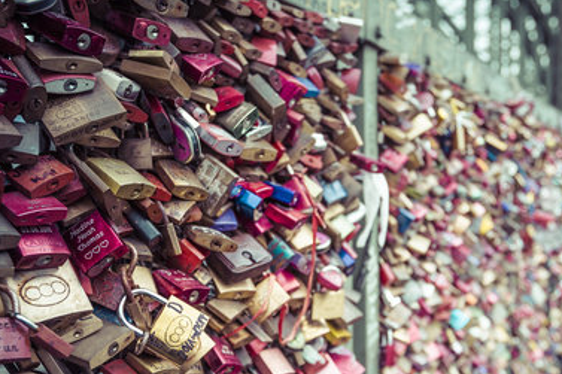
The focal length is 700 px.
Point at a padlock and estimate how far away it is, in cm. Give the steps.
Location: (173, 330)
Endpoints: (121, 300), (209, 350)
Span in the image = √((209 - 121)² + (350 - 300)²) = 101 px
True span ≈ 7.7 cm
Depth = focal length · true span / span in the image = 700 · 7.7 / 101 = 53.4 cm
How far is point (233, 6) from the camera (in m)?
0.57
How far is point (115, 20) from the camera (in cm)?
51.5
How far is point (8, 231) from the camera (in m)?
0.47
